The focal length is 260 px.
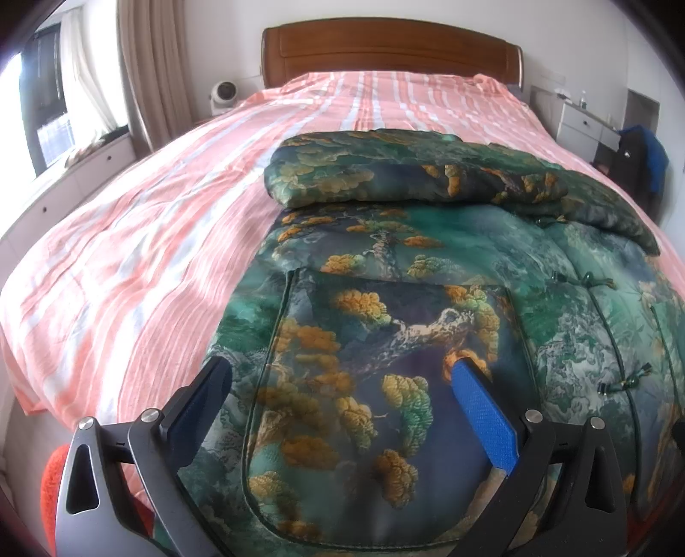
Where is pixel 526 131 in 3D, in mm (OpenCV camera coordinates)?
(787, -645, 772)

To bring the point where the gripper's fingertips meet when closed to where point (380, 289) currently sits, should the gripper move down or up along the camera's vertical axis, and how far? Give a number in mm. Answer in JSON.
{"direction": "up", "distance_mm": 32}

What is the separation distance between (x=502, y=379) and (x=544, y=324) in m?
0.054

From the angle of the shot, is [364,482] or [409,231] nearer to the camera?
[364,482]

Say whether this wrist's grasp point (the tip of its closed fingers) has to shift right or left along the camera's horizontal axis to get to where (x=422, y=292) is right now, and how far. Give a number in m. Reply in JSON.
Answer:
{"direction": "right", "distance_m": 0.047}

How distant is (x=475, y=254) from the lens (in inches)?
6.86

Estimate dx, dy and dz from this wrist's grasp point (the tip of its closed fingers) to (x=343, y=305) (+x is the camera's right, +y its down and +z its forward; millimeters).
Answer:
(2, -23, 11)

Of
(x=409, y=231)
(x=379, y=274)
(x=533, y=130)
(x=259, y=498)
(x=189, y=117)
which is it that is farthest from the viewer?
(x=189, y=117)

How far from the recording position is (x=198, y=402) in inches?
2.98

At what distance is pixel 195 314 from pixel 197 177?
28.3 centimetres

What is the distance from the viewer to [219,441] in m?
0.093

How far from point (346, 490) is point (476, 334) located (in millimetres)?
99

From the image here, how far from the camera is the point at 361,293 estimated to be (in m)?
0.147

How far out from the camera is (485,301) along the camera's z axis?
139mm

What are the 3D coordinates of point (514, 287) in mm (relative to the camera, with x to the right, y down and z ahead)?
(116, 3, 149)

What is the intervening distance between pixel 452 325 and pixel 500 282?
57 mm

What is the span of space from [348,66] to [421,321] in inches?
71.71

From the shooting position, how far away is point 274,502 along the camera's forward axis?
7.5 cm

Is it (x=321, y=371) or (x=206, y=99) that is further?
(x=206, y=99)

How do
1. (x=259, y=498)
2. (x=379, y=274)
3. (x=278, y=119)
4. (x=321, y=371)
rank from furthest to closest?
(x=278, y=119), (x=379, y=274), (x=321, y=371), (x=259, y=498)

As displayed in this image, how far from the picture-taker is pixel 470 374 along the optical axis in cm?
8.9

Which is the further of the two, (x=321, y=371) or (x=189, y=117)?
(x=189, y=117)

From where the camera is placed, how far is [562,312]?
127mm

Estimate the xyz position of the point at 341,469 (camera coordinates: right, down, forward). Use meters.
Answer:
(0.000, 0.074, 0.087)

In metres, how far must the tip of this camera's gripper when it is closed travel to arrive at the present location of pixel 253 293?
0.065

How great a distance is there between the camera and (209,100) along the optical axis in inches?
56.27

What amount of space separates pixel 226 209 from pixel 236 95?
185.2 cm
